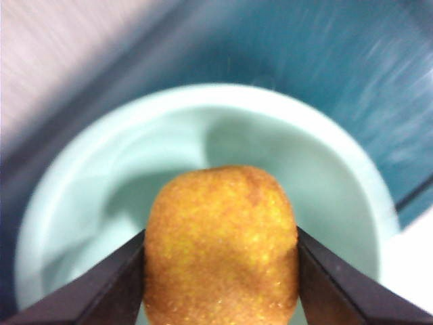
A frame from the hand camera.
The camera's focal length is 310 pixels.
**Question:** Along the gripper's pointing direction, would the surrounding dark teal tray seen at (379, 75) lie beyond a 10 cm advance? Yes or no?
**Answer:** no

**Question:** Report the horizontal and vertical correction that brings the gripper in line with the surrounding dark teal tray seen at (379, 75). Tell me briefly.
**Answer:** Just 8.1 cm to the right and 5.7 cm up.

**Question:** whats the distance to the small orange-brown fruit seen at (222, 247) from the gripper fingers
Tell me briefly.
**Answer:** Distance is 2.9 cm.

